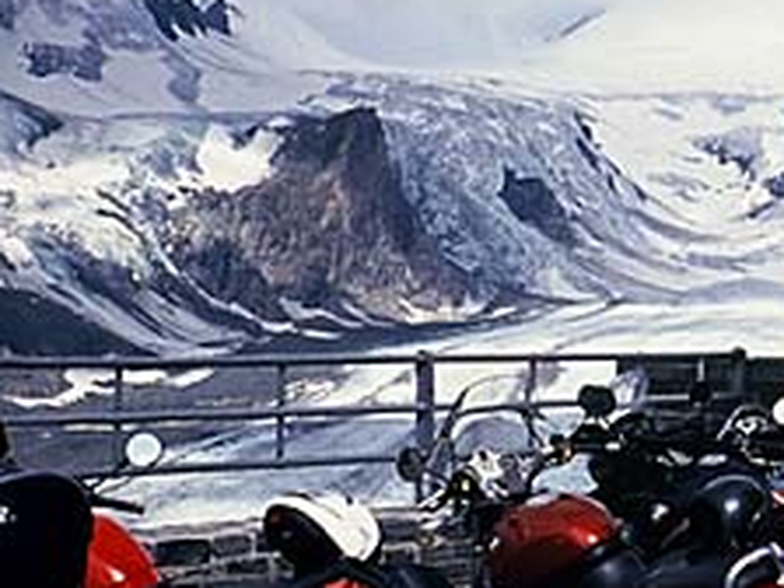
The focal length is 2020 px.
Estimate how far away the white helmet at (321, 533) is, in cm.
616.8
